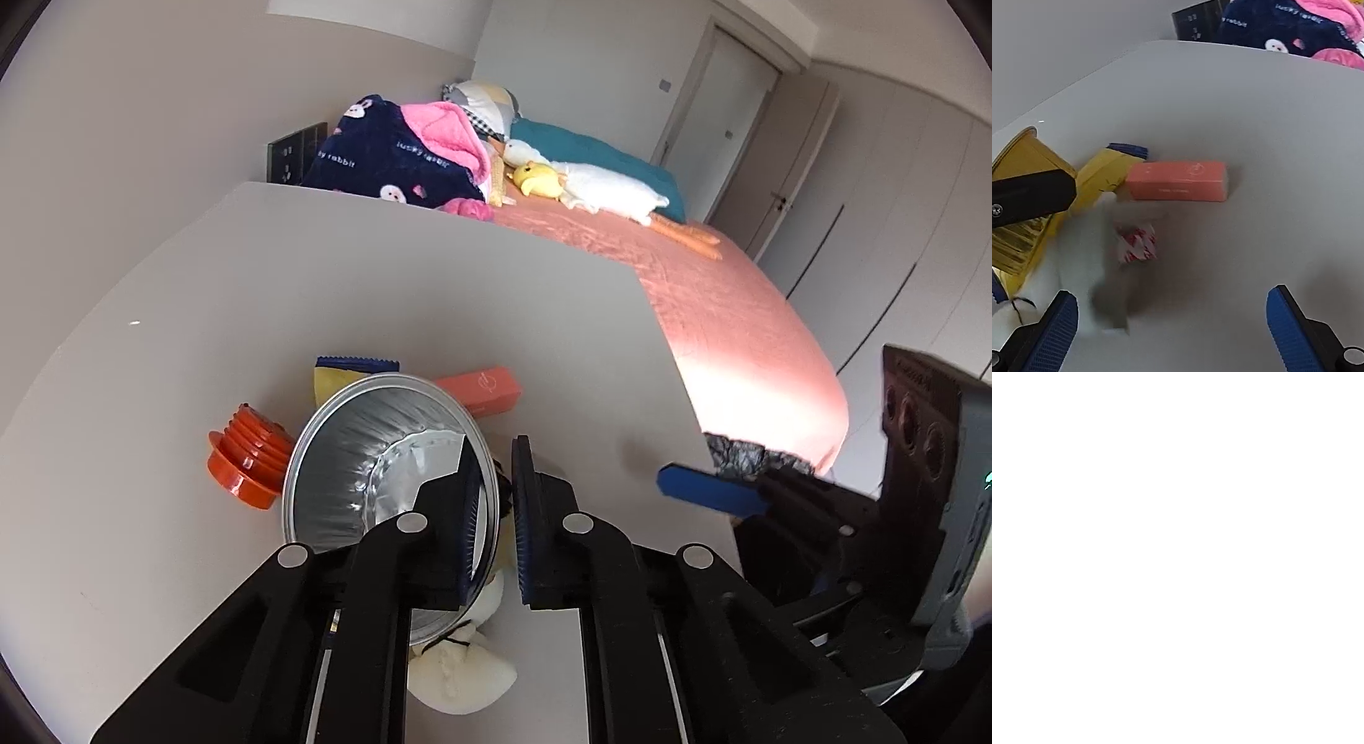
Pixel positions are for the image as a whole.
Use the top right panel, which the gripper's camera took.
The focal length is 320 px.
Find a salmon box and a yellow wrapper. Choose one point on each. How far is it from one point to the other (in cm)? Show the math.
Salmon box: at (1176, 179), depth: about 20.1 cm
Yellow wrapper: at (1103, 174), depth: about 22.1 cm
Difference in the image plane: about 5.1 cm
Depth difference = 22.1 - 20.1 = 2.0 cm
Total distance = sqrt(difference in the image plane^2 + depth difference^2) = sqrt(5.1^2 + 2.0^2) = 5.5 cm
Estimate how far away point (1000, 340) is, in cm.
13.7
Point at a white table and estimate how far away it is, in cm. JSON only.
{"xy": [1301, 112], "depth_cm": 25.5}
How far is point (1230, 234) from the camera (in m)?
0.184
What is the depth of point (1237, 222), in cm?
18.9
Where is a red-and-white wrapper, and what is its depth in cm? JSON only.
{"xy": [1138, 244], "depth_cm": 17.2}
